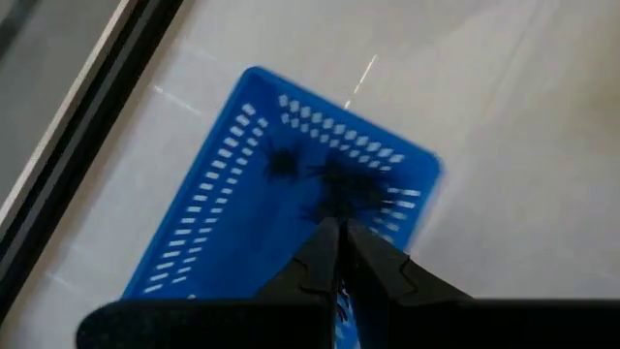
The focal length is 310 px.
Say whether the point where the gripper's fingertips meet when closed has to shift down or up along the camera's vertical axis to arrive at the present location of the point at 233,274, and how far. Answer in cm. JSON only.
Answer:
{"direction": "down", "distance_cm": 4.5}

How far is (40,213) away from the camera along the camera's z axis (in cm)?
20.8

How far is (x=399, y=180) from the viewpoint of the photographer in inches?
7.32

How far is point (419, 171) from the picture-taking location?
0.532 feet

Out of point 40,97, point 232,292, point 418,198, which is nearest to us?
point 418,198

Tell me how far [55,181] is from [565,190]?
1.120 feet

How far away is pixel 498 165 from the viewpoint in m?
0.210

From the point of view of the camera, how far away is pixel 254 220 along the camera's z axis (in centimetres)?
21.0

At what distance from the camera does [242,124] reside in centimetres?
17.9

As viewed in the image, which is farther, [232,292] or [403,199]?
[232,292]

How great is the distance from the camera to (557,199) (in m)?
0.208

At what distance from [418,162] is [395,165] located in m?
0.019

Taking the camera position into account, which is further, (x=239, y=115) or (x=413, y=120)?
(x=413, y=120)

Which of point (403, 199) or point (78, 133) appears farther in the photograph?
point (78, 133)

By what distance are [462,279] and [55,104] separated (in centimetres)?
127.6

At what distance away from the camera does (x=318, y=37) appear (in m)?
0.220

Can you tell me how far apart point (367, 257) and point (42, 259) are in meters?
0.251

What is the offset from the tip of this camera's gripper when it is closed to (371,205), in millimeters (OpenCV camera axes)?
(27, -2, 92)

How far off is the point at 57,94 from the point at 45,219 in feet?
3.554

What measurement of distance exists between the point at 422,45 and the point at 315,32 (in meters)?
0.076

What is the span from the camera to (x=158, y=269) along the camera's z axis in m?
0.170

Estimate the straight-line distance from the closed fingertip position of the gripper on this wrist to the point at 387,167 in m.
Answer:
0.089

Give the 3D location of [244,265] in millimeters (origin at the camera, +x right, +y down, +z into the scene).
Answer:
(-45, 58, 209)

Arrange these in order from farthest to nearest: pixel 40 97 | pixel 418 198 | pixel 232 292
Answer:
pixel 40 97, pixel 232 292, pixel 418 198

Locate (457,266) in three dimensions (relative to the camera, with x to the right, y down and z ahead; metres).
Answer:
(0.096, 0.059, 0.208)

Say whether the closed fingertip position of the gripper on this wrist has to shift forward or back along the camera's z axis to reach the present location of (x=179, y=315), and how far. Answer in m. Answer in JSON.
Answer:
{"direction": "back", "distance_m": 0.074}

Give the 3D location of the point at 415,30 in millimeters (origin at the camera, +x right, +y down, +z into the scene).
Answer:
(71, -103, 218)
